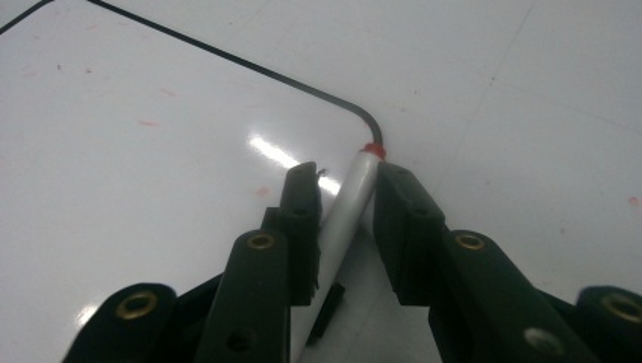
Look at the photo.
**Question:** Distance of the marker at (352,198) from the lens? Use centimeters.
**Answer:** Close to 9.6 centimeters.

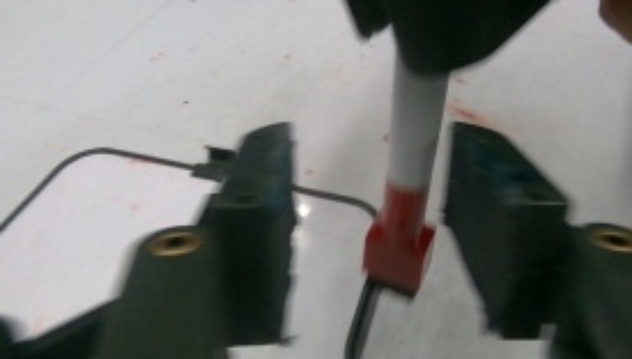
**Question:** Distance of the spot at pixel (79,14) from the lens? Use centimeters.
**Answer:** Close to 36.4 centimeters.

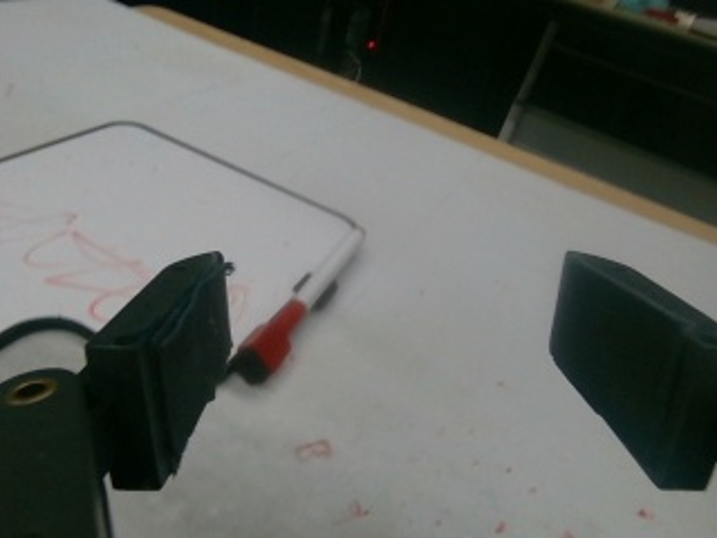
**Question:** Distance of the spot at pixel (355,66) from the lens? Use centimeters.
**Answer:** Close to 185.8 centimeters.

